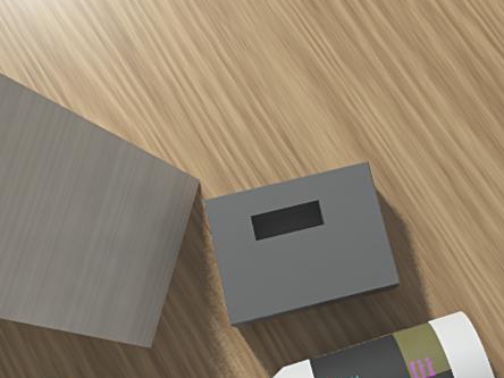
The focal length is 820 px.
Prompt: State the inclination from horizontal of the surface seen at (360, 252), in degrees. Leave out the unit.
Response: 0

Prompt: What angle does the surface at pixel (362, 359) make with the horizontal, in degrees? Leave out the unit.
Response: 49

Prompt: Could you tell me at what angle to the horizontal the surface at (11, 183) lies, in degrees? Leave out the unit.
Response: 64

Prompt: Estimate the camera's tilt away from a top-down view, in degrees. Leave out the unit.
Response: 12

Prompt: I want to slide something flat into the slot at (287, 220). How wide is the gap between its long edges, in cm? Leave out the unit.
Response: 1

